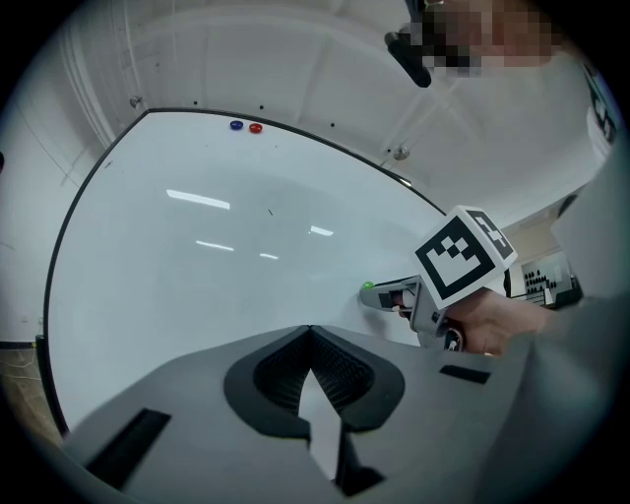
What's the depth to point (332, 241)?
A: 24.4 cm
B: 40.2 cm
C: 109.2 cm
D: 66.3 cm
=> A
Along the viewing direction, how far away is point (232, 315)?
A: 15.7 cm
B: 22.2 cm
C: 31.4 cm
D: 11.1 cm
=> A
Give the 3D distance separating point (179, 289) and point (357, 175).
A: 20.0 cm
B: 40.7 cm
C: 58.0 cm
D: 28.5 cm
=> B
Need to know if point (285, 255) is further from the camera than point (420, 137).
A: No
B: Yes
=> A
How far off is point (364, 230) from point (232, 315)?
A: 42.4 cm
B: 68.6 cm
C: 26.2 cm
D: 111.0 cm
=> C
